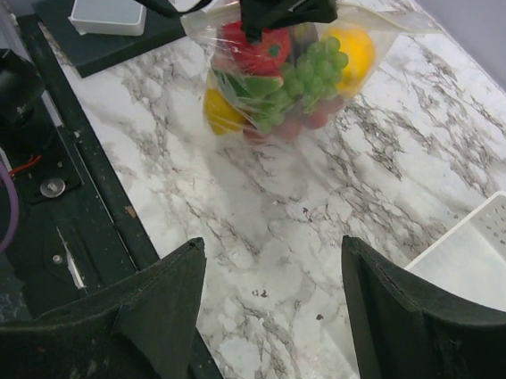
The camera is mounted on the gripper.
Find the left/right offset of the yellow lemon seen at (355, 42) relative to the tips of the gripper. Use a full sentence. Answer: With respect to the gripper tips, the lateral displacement of the yellow lemon seen at (355, 42) is 7.9 cm right.
Find the left/right offset of the food seen at (261, 59) relative to the tips of the gripper. Use a full sentence. Answer: With respect to the gripper tips, the lateral displacement of the food seen at (261, 59) is 1.7 cm left.
distance camera the yellow lemon seen at (355, 42)
Use a full sentence. Answer: The range from the camera to the yellow lemon seen at (355, 42) is 37.2 cm.
